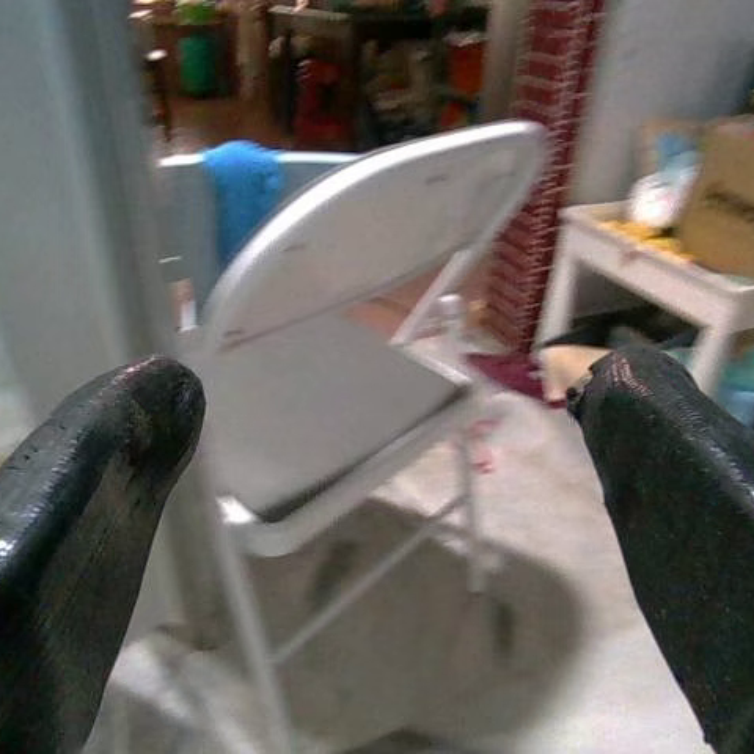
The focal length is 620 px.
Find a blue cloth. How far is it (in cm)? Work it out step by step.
Pixel: (244, 173)
Edge pixels: (216, 206), (280, 195)
Span in pixels = √((280 - 216)² + (206 - 195)²) = 65 px
True span ≈ 9.7 cm
Depth = focal length × true span / span in pixels = 620 × 9.7 / 65 = 92.5 cm
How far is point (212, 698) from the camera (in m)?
0.889
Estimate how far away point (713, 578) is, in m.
0.067
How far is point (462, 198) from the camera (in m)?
0.593
